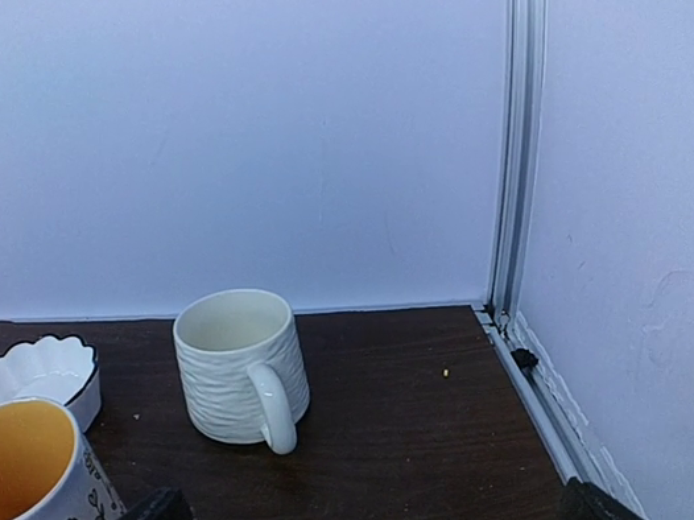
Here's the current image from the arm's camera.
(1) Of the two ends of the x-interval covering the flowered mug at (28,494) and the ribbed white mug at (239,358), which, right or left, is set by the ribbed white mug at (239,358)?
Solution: right
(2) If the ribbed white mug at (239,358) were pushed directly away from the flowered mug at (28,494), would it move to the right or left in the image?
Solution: right
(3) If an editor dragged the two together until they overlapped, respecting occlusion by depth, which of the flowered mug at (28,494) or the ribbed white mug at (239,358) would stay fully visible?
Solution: the flowered mug
